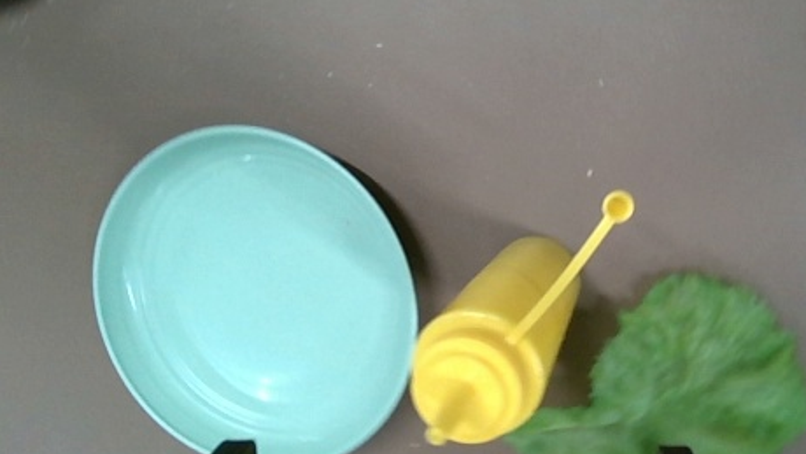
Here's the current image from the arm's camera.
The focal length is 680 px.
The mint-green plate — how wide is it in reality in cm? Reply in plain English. The true width of the mint-green plate is 19.9 cm.
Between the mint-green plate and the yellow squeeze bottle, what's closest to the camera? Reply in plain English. Of the mint-green plate and the yellow squeeze bottle, the one in front from the camera's view is the yellow squeeze bottle.
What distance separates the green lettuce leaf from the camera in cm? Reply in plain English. Looking through the camera, the green lettuce leaf is about 34.3 cm away.
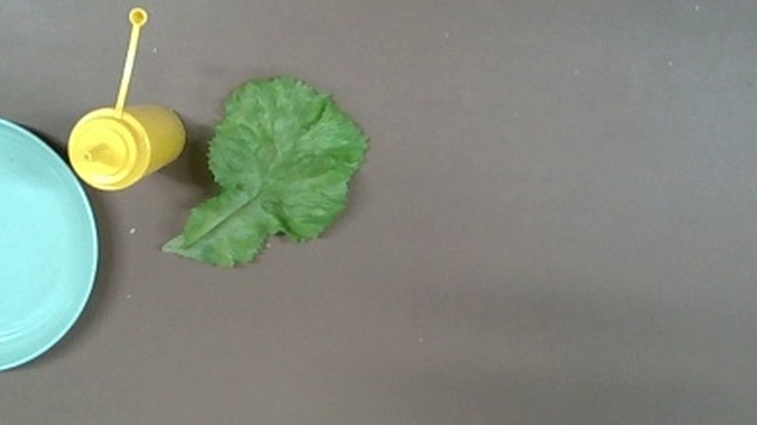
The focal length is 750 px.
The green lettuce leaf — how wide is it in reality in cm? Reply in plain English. The true width of the green lettuce leaf is 10.6 cm.
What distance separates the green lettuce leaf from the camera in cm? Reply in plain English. Looking through the camera, the green lettuce leaf is about 55.7 cm away.
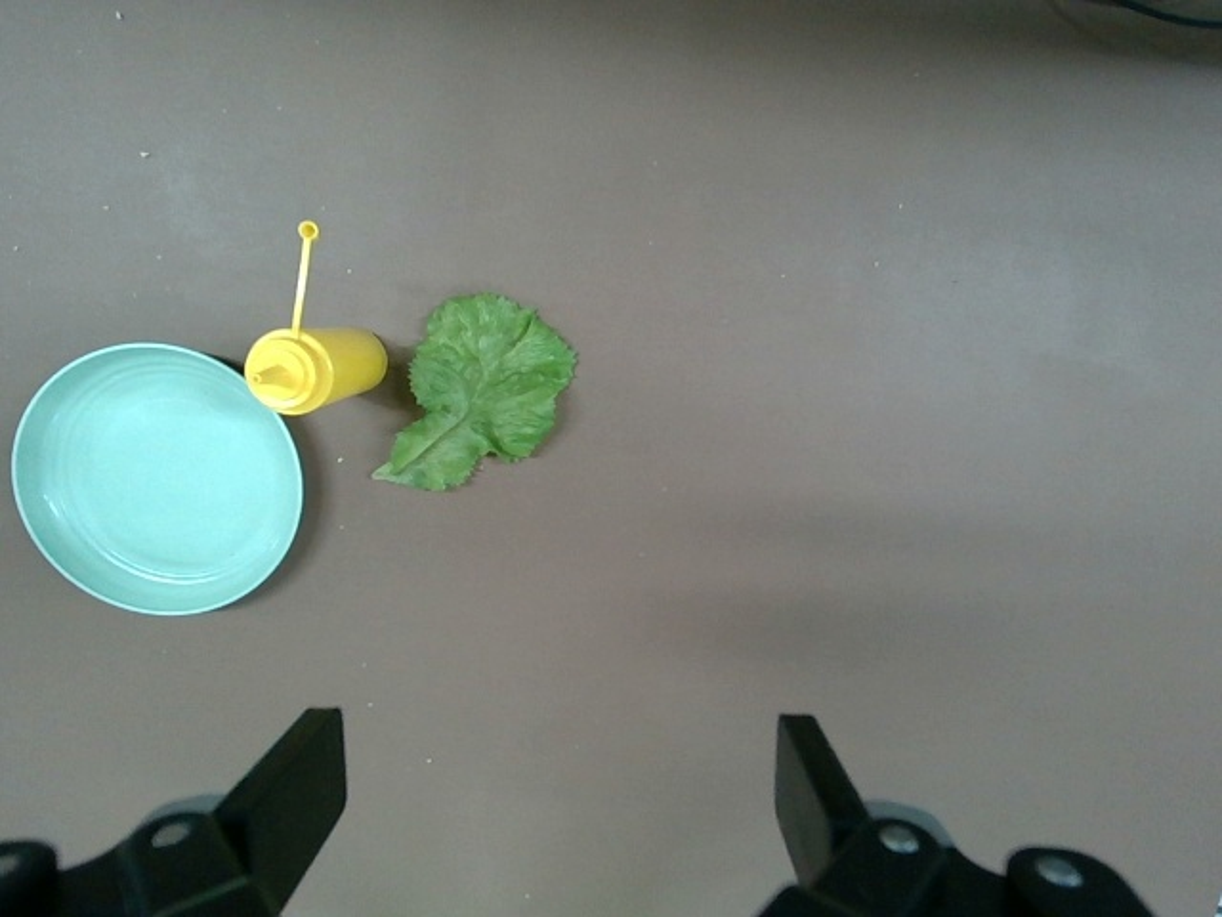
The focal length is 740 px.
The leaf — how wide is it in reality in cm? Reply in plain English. The true width of the leaf is 10.7 cm.
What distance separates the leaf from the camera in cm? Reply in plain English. Looking through the camera, the leaf is about 53.6 cm away.
